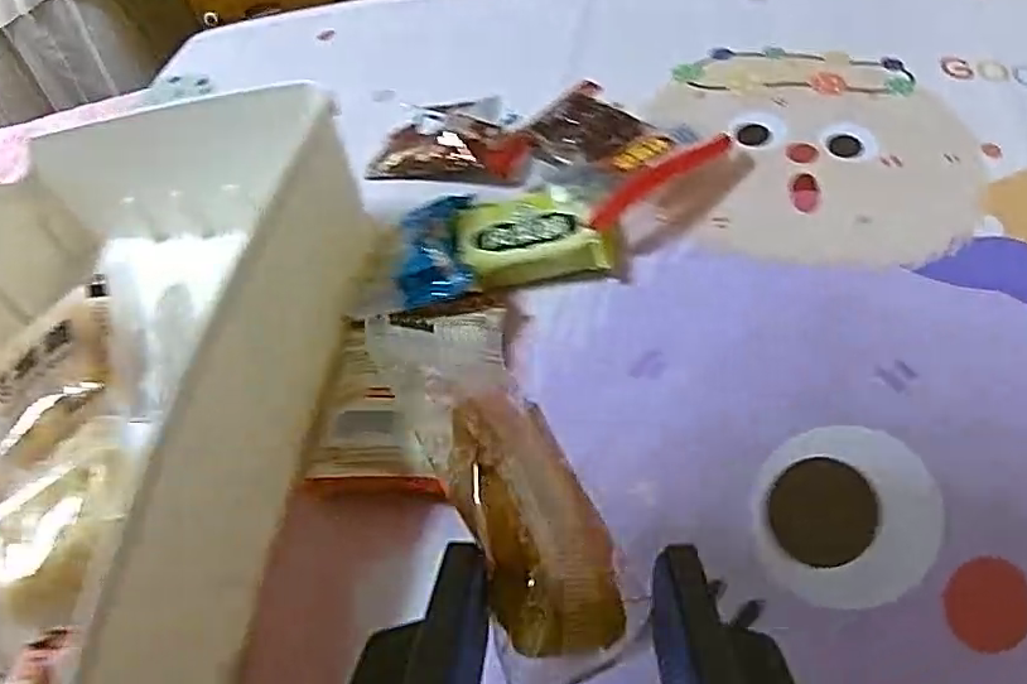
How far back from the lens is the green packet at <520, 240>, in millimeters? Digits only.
319
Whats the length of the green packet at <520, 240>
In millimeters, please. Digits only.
58
